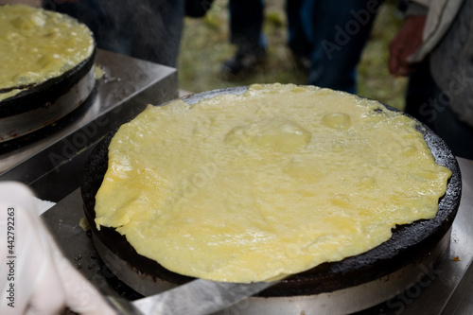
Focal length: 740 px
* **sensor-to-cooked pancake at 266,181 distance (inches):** 32.5
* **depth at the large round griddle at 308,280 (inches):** 29.1
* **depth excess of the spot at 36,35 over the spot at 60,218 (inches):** 7.7
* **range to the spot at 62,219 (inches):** 33.9
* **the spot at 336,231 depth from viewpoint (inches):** 30.4
